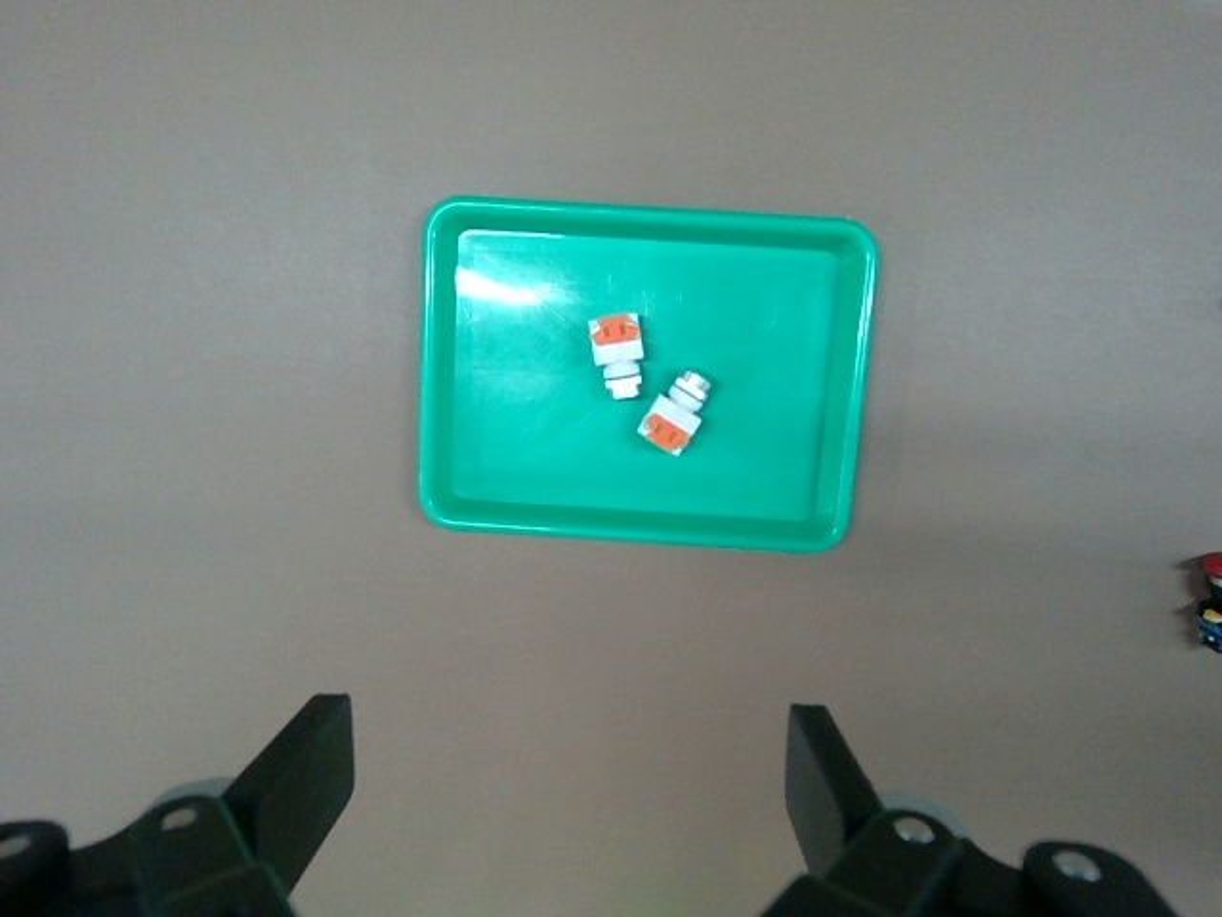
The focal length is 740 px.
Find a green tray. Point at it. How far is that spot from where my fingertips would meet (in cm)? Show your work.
Where the fingertips would meet: at (570, 746), depth ≈ 16.4 cm
Green tray: at (753, 300), depth ≈ 57.3 cm
Forward = object depth - fingertip depth = 57.3 - 16.4 = 40.9 cm
Right of the fingertips ≈ 11.6 cm
Down from the fingertips ≈ -19.1 cm
Distance = sqrt(forward^2 + right^2 + down^2) = sqrt(40.9^2 + 11.6^2 + (-19.1)^2) = 46.6 cm
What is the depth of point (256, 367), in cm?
58.8
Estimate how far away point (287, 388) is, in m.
0.59
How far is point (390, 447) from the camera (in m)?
0.60
